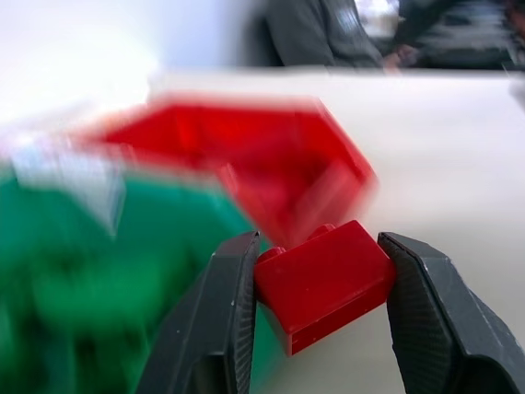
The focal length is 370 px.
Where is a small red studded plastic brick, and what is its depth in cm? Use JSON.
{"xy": [318, 285], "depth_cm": 8.6}
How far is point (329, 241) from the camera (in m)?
0.094
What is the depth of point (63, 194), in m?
0.203
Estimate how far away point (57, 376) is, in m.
0.161
